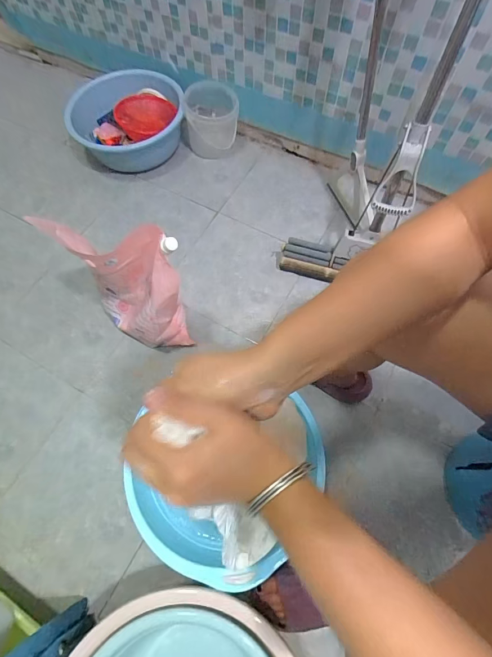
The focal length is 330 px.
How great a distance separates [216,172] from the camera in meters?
1.07

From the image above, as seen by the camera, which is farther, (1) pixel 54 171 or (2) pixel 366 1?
(1) pixel 54 171

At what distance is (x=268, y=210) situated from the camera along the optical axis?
3.230ft

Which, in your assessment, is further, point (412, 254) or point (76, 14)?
point (76, 14)

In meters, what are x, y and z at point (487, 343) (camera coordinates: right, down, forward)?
(0.254, 0.016, 0.352)

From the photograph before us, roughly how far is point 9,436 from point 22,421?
0.04m

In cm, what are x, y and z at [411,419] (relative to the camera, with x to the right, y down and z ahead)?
(36.6, 20.1, 73.6)

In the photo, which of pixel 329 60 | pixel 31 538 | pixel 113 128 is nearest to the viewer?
pixel 31 538

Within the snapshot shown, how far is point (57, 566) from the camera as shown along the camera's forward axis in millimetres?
637

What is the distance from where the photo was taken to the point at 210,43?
927 millimetres

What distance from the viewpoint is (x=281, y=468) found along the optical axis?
244 mm

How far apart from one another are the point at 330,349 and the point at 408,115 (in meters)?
0.82

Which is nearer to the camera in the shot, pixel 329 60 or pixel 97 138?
pixel 329 60

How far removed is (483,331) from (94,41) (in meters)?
1.49

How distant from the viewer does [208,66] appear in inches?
39.45

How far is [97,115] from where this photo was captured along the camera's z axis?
1111 mm

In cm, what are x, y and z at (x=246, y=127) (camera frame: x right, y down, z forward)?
(0.1, -64.8, 107.7)

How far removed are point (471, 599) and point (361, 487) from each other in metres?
0.39

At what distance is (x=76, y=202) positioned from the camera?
3.455 feet

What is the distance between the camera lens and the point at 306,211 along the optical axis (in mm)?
974

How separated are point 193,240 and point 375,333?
0.78 meters

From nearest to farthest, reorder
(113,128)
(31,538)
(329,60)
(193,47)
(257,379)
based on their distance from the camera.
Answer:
(257,379), (31,538), (329,60), (193,47), (113,128)

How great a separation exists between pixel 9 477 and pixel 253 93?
45.77 inches
